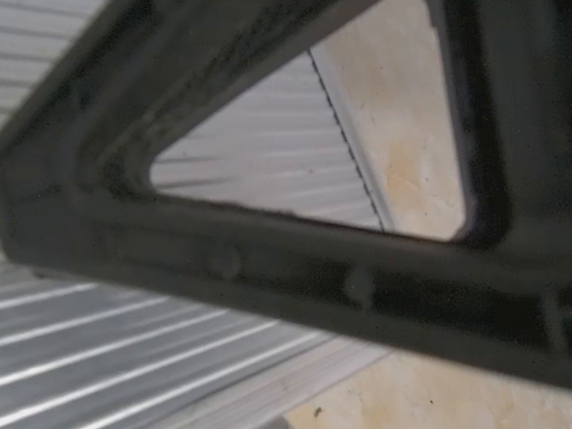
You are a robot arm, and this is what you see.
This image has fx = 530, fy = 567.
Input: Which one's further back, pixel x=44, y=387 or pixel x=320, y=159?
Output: pixel x=320, y=159
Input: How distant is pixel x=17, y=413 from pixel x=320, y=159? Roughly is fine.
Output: 9 centimeters
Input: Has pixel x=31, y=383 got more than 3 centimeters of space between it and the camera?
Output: yes
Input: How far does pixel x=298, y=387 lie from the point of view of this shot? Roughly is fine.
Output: 10 centimeters
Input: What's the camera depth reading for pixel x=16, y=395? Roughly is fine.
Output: 6 centimeters
